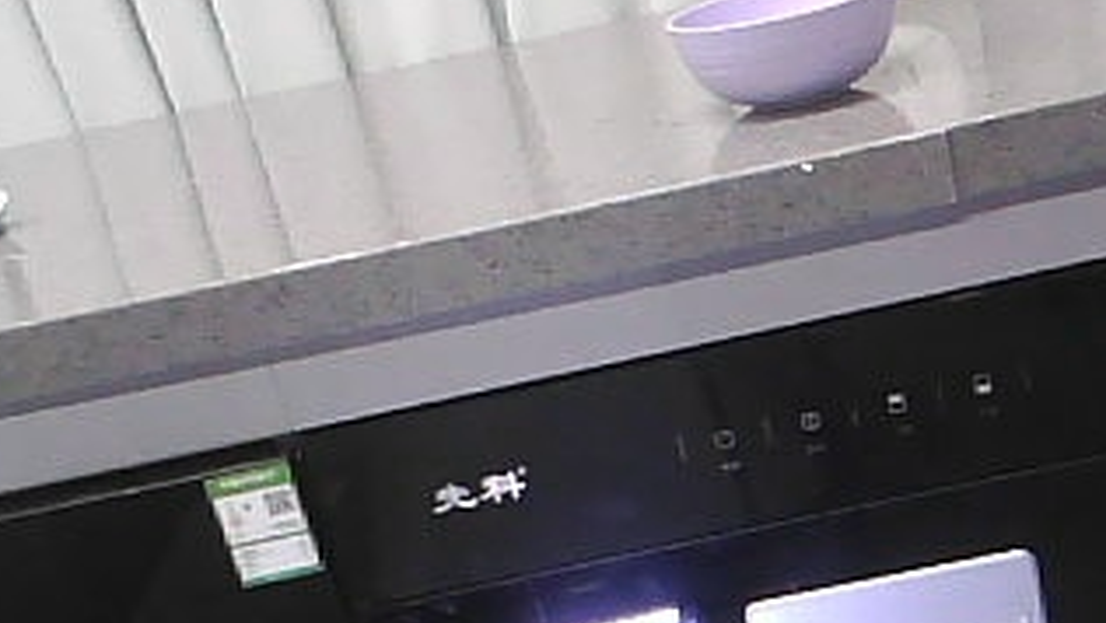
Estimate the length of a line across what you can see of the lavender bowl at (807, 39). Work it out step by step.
Physical size ≈ 11.7 cm
Edge pixels: (685, 62), (892, 24)
Size in the image = √((892 − 685)² + (62 − 24)²) = 210 px
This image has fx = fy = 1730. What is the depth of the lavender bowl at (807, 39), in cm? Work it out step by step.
Distance = focal length × physical size / size in the image = 1730 × 11.7 / 210 = 96.4 cm
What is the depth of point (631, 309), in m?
0.904
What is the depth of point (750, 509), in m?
0.947
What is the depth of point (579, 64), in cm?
129.5
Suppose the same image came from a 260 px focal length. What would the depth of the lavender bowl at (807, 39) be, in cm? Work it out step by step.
Distance = focal length × physical size / size in the image = 260 × 11.7 / 210 = 14.5 cm
